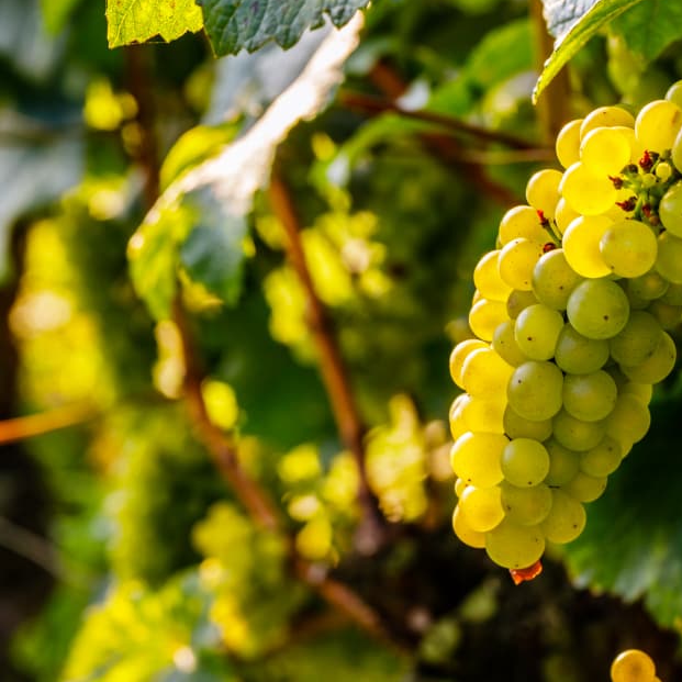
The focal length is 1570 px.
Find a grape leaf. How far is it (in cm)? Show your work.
Location: (228, 188)
Opposite edges: (145, 298), (360, 14)
Apparent size = √((360 − 145)² + (298 − 14)²) = 356 px
Real size ≈ 11.3 cm
Depth = focal length × real size / apparent size = 1570 × 11.3 / 356 = 49.8 cm
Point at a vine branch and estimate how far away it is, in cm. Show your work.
Location: (331, 367)
Opposite edges: (275, 176), (377, 548)
Apparent size = √((377 − 275)² + (548 − 176)²) = 386 px
Real size ≈ 15.4 cm
Depth = focal length × real size / apparent size = 1570 × 15.4 / 386 = 62.6 cm
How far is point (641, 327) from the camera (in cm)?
33.9
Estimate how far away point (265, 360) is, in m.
0.707
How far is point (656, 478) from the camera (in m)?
0.454
